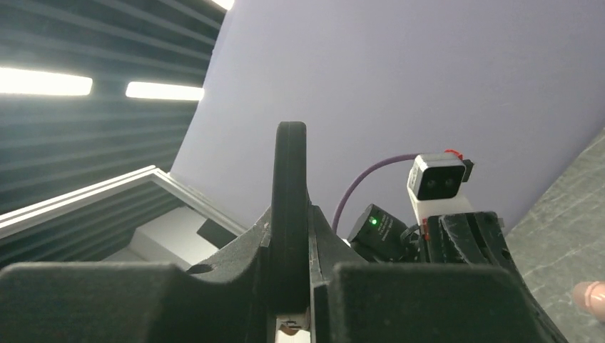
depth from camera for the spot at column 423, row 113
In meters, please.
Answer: Around 0.748 m.
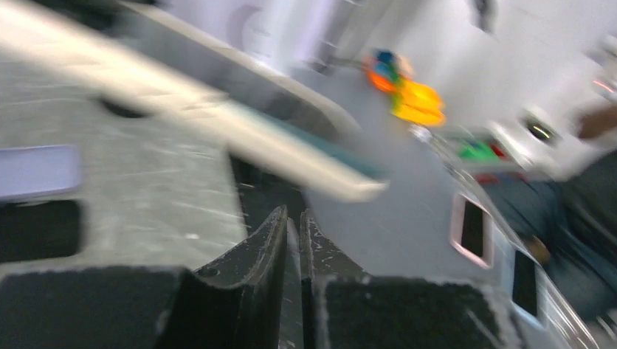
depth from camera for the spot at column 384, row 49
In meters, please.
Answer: Around 1.080 m.
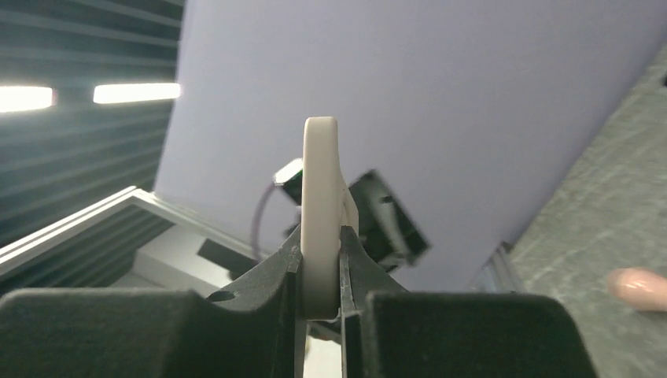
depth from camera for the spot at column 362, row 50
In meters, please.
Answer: Around 0.712 m.
